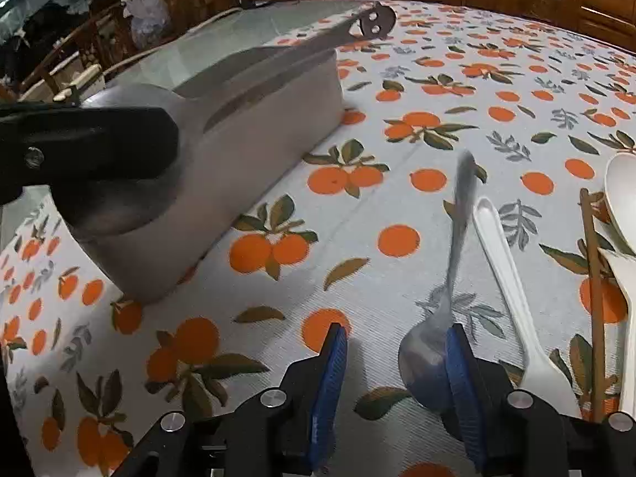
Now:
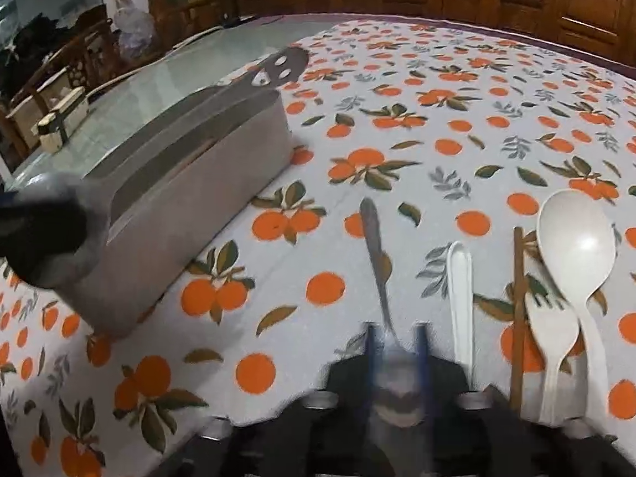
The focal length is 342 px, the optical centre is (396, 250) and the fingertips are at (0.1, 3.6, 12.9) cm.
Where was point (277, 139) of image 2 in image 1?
[333, 96]
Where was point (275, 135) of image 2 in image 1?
[331, 93]
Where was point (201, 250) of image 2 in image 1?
[250, 206]
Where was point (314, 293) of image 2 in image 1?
[386, 245]
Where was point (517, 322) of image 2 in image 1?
[593, 275]
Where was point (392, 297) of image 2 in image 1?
[472, 248]
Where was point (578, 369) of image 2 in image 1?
out of view
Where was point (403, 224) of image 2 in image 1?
[470, 181]
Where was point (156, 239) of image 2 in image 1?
[213, 188]
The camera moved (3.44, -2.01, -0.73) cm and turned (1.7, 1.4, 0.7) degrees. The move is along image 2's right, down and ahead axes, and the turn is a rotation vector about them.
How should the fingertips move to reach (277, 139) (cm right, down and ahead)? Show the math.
Same point in image 1: (333, 96)
Lens distortion: too large to triangulate
Estimated depth ≈ 22.7 cm
Right of the camera ≈ -8.6 cm
Down from the camera ≈ -8.1 cm
From the fingertips = (right, down, depth) - fingertips = (-8.6, -8.1, 22.7) - (0.1, 3.6, 12.9) = (-8.7, -11.7, 9.8) cm
Is that point where the fingertips would close? no
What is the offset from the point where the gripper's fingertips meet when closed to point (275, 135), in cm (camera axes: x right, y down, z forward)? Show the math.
Same point in image 1: (331, 93)
Lens distortion: too large to triangulate
Estimated depth ≈ 22.3 cm
Right of the camera ≈ -8.6 cm
Down from the camera ≈ -8.2 cm
From the fingertips = (right, down, depth) - fingertips = (-8.6, -8.2, 22.3) - (0.1, 3.6, 12.9) = (-8.7, -11.8, 9.4) cm
Is that point where the fingertips would close? no
